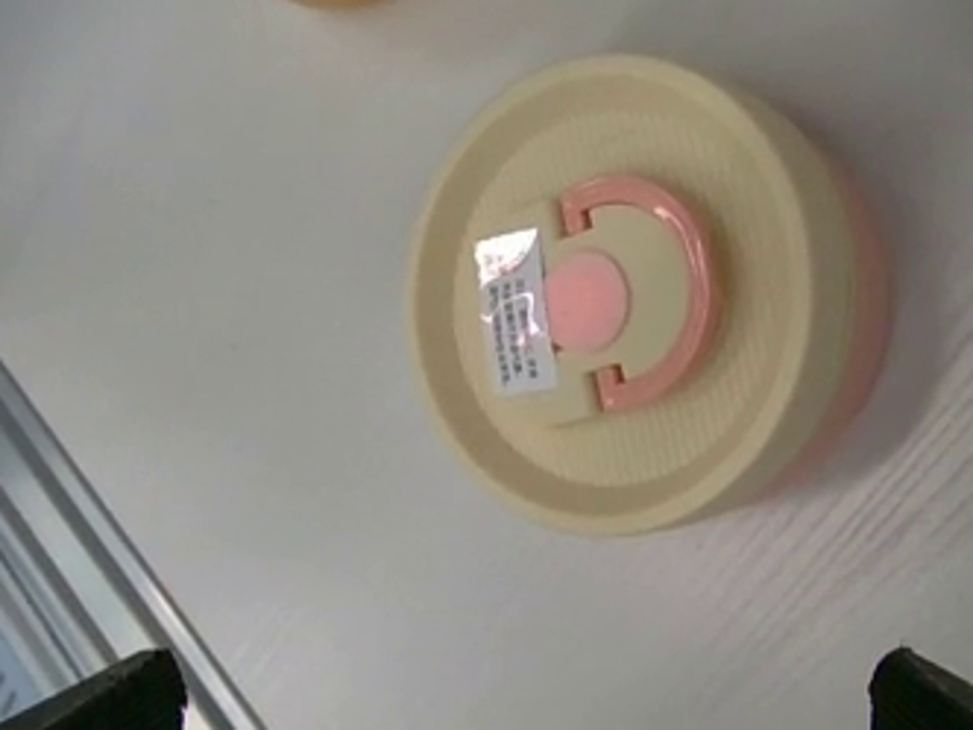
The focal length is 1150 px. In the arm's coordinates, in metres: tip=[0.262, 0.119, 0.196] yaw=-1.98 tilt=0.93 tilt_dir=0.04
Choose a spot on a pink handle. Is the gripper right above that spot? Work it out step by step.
Pink handle: pixel (704, 312)
Where the gripper would land: (876, 559)
Gap right in the image ≈ -0.023 m
Gap up in the image ≈ 0.061 m
Image right, in the arm's axes = (cos(yaw), sin(yaw)) = (cos(-1.98), sin(-1.98)) = (-0.398, -0.917)
Image up, in the arm's axes = (-sin(yaw), cos(yaw)) = (0.917, -0.398)
Move = gap right × image right + gap up × image up = -0.023 × (-0.398, -0.917) + 0.061 × (0.917, -0.398) = (0.065, -0.003) m
New position = tip + move = (0.262, 0.119) + (0.065, -0.003) = (0.327, 0.116) m
Length of the move = √(0.065² + (-0.003)²) = 0.065 m
Lined up (within 0.02 m)? 0.065 ≥ 0.02, so no
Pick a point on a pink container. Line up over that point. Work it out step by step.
Pink container: pixel (637, 452)
Where the gripper would land: (876, 559)
Gap right in the image ≈ -0.044 m
Gap up in the image ≈ 0.029 m
Image right, in the arm's axes = (cos(yaw), sin(yaw)) = (cos(-1.98), sin(-1.98)) = (-0.398, -0.917)
Image up, in the arm's axes = (-sin(yaw), cos(yaw)) = (0.917, -0.398)
Move = gap right × image right + gap up × image up = -0.044 × (-0.398, -0.917) + 0.029 × (0.917, -0.398) = (0.044, 0.029) m
New position = tip + move = (0.262, 0.119) + (0.044, 0.029) = (0.306, 0.148) m
Length of the move = √(0.044² + 0.029²) = 0.053 m
Lined up before the move (within 0.02 m)? 0.053 ≥ 0.02, so no
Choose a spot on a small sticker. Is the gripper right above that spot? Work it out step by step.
Small sticker: pixel (514, 312)
Where the gripper would land: (876, 559)
Gap right in the image ≈ -0.075 m
Gap up in the image ≈ 0.063 m
Image right, in the arm's axes = (cos(yaw), sin(yaw)) = (cos(-1.98), sin(-1.98)) = (-0.398, -0.917)
Image up, in the arm's axes = (-sin(yaw), cos(yaw)) = (0.917, -0.398)
Move = gap right × image right + gap up × image up = -0.075 × (-0.398, -0.917) + 0.063 × (0.917, -0.398) = (0.088, 0.044) m
New position = tip + move = (0.262, 0.119) + (0.088, 0.044) = (0.350, 0.163) m
Length of the move = √(0.088² + 0.044²) = 0.098 m
Lined up (within 0.02 m)? 0.098 ≥ 0.02, so no
